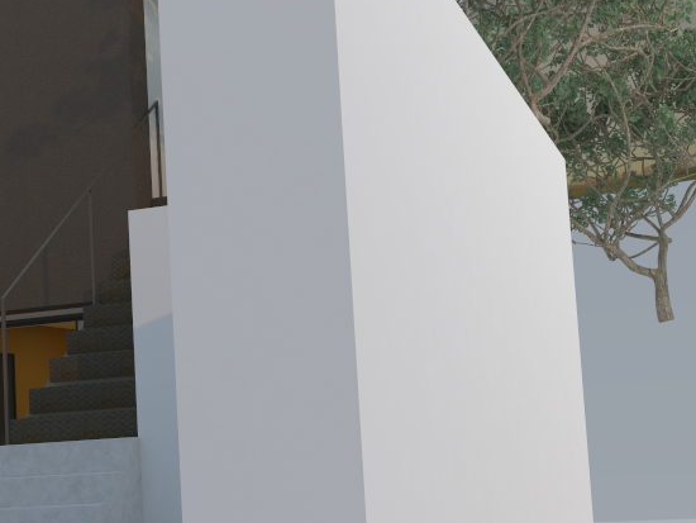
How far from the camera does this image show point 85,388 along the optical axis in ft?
26.3

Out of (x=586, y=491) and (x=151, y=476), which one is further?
(x=151, y=476)

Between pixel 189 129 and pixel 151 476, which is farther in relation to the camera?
pixel 151 476

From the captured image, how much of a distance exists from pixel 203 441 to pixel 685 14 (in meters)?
8.32

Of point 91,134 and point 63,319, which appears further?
point 63,319

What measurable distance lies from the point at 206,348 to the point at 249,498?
0.39m

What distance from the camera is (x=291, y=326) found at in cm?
275

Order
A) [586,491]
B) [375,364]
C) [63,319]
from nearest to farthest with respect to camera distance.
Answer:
1. [375,364]
2. [586,491]
3. [63,319]

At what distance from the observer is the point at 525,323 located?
4.96 meters

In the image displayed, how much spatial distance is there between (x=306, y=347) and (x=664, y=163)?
13.8 m

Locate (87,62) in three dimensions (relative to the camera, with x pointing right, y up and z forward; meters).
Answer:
(-2.36, 1.80, 10.37)

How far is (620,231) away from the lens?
16323 millimetres

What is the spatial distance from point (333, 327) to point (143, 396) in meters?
4.90

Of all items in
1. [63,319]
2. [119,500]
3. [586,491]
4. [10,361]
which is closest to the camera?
[586,491]

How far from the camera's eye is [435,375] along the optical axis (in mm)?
3378

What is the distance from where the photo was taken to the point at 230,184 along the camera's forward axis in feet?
9.35

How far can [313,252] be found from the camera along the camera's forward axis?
2755mm

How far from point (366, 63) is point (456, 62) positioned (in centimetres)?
116

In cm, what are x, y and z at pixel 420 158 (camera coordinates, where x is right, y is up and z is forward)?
(23, 31, 347)

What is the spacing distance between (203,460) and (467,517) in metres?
1.14

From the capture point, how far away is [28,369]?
1282 cm

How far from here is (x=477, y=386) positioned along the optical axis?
391 centimetres

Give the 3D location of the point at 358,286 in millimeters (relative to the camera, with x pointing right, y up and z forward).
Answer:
(27, -63, 2759)
